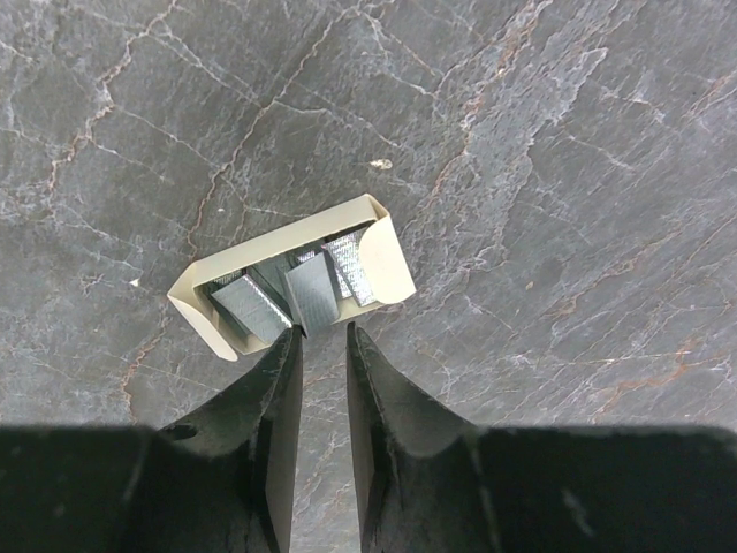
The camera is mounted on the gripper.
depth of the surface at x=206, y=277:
0.134 m
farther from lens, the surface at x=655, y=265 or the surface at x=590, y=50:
the surface at x=655, y=265
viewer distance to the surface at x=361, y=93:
0.120 m
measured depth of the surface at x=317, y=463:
0.229 m
